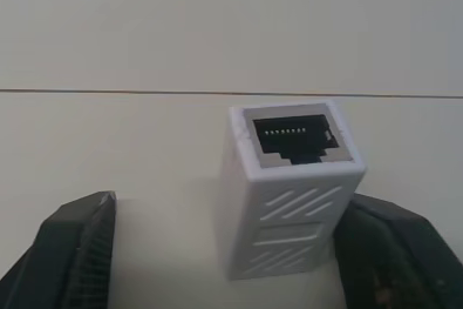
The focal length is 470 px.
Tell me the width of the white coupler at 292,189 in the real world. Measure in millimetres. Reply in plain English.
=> The white coupler at 292,189 has a width of 26 mm.
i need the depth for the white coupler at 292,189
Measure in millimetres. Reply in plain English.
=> The depth of the white coupler at 292,189 is 77 mm.
